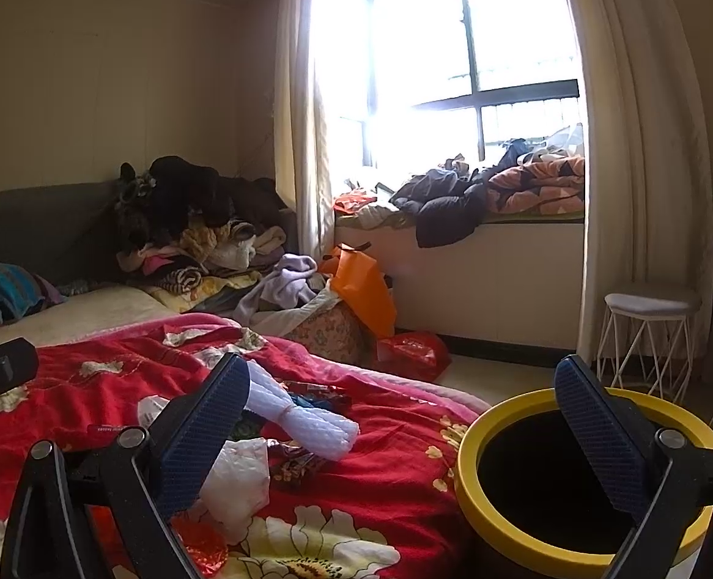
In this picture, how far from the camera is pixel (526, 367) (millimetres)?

About 1547 mm.

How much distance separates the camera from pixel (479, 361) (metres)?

Maybe 1.698 m.

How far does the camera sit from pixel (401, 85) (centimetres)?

Approximately 244.6 cm.

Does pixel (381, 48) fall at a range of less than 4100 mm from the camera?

Yes

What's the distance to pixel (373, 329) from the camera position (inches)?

Somewhere near 69.3 in.

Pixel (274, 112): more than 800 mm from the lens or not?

Yes

